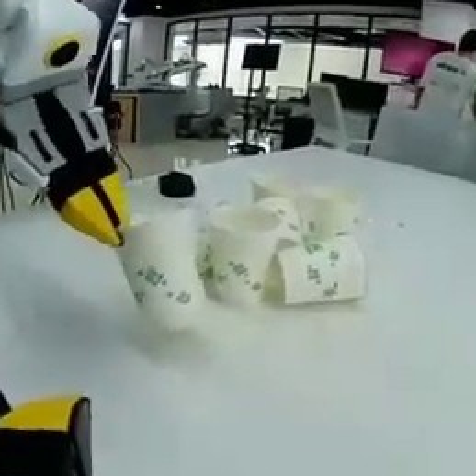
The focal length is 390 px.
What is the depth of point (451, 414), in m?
0.254
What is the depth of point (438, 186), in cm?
99.3
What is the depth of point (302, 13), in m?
5.120
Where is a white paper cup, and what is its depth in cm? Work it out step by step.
Location: (317, 271)
Edge pixels: (274, 274), (364, 266)
Apparent size = sqrt((364 - 274)**2 + (274 - 266)**2) = 90 px
Real size ~ 8.9 cm
Distance = focal length * real size / apparent size = 390 * 8.9 / 90 = 38.6 cm
